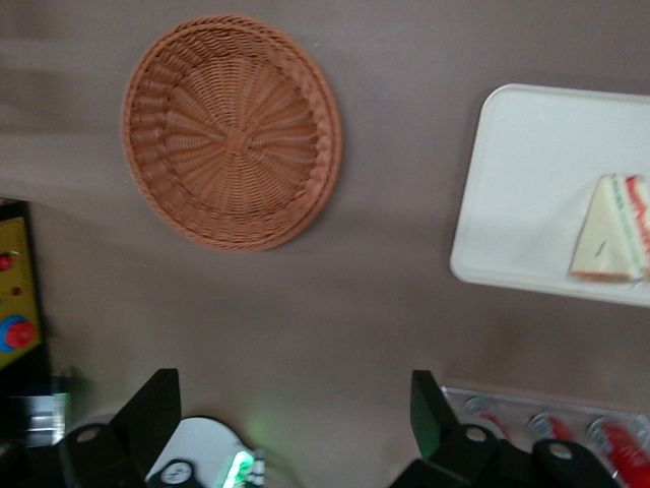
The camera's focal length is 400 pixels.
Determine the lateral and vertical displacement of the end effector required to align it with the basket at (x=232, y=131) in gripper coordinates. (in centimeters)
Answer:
left by 11.7 centimeters and up by 14.8 centimeters
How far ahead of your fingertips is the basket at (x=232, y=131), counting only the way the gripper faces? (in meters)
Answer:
0.407 meters
